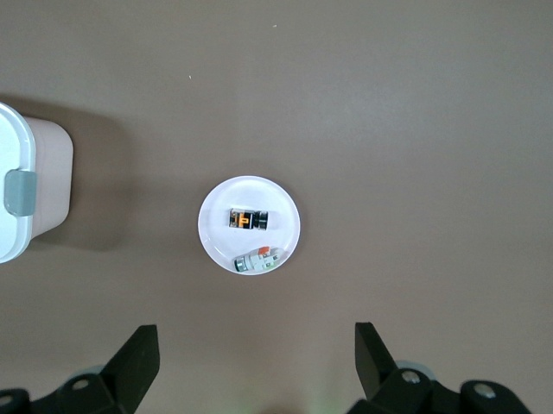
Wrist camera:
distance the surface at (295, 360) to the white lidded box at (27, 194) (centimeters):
54.6
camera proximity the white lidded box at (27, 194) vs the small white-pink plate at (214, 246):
white lidded box
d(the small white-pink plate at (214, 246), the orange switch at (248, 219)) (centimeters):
9.0
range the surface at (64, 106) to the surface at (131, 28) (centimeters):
18.4
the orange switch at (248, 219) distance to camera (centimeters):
59.1
